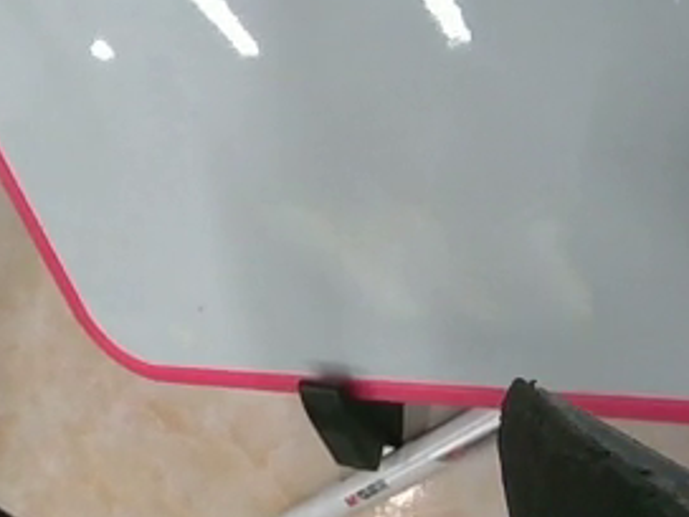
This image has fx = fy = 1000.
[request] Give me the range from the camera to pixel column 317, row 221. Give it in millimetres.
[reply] Close to 237 millimetres.
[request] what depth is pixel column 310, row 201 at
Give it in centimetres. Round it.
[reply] Looks like 23 centimetres.
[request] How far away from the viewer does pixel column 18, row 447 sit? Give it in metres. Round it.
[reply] Depth: 0.38 metres.
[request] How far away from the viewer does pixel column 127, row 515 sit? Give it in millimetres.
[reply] Its depth is about 345 millimetres.
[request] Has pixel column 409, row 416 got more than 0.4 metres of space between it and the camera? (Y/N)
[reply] N.
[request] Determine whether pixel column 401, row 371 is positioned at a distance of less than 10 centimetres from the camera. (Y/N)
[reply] N.
